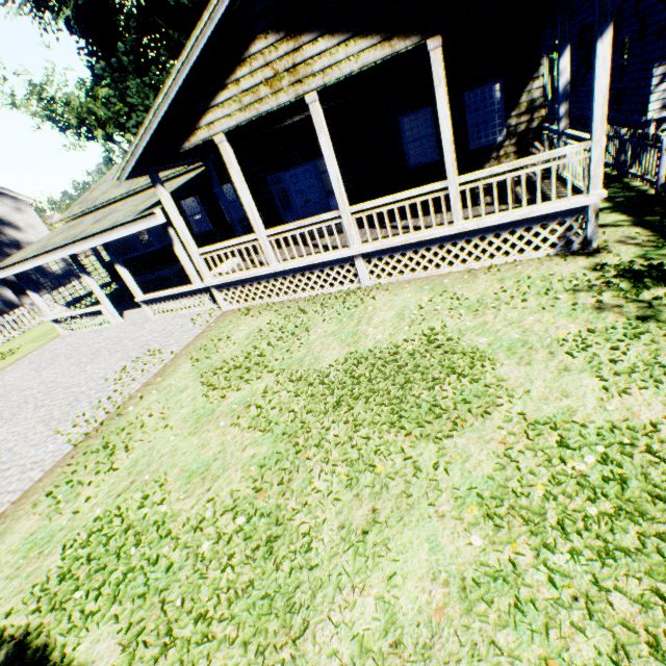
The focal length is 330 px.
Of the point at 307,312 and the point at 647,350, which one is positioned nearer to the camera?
the point at 647,350

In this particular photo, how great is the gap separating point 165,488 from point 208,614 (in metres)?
2.13

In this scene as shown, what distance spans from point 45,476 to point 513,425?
7975mm

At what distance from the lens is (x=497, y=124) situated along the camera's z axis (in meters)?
18.1

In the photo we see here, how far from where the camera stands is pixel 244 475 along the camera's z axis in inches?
184

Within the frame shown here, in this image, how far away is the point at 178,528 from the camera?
13.8 feet

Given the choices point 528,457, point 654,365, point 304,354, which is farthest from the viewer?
point 304,354

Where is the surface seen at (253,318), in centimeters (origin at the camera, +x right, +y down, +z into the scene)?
(-231, -41, 966)

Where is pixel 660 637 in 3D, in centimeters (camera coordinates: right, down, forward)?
(223, 207, 227)

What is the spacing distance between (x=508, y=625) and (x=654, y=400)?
2946 millimetres

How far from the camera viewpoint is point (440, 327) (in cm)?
620

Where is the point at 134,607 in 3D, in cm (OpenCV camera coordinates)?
(-213, 294, 357)

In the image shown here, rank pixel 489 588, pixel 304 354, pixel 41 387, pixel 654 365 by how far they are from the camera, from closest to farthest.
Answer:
1. pixel 489 588
2. pixel 654 365
3. pixel 304 354
4. pixel 41 387

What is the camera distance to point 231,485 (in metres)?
4.59

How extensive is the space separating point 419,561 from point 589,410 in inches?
103

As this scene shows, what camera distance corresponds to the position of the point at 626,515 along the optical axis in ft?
9.52

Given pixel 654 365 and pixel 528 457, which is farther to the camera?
pixel 654 365

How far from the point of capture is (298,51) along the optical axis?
6.60 meters

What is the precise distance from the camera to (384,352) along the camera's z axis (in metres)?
6.09

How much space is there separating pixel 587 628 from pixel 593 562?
488 mm

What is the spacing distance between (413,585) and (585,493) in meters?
1.83

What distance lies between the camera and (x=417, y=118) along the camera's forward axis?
1900 centimetres

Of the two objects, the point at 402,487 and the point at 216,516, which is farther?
the point at 216,516
